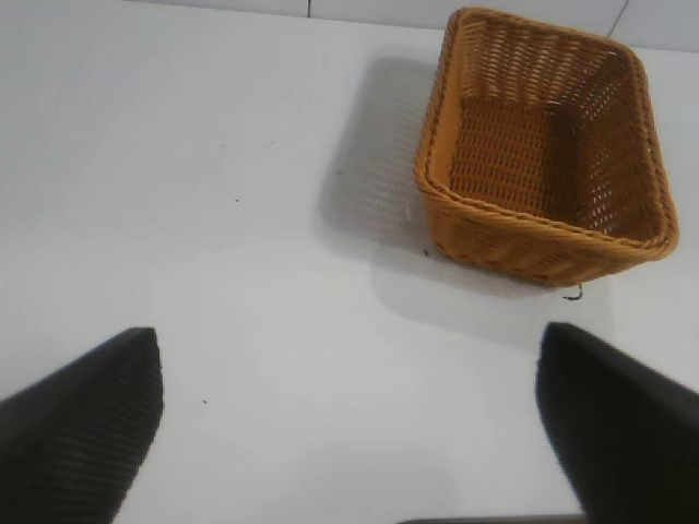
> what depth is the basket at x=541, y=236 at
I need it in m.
0.391 meters
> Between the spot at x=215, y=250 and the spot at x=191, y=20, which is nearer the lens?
The spot at x=215, y=250
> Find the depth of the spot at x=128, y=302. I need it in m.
0.404 meters
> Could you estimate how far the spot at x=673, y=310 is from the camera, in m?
0.472 meters
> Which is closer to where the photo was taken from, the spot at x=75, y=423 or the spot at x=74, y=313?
The spot at x=75, y=423
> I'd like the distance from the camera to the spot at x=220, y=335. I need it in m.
0.397 meters
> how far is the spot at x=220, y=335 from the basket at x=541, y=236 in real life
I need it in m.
0.234 meters
